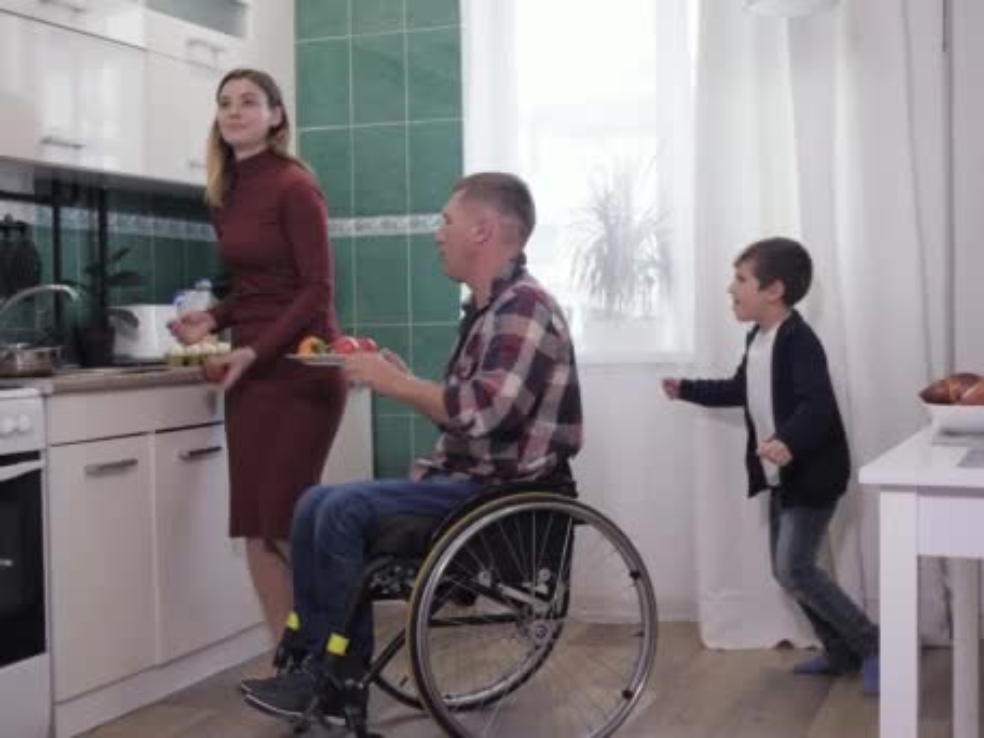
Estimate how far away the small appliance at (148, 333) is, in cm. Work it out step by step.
Edge pixels: (112, 344), (179, 344)
Actual size: about 17.9 cm
Apparent size = 179 - 112 = 67 px
Focal length: about 1330 px
Depth = focal length * actual size / apparent size = 1330 * 17.9 / 67 = 355.3 cm
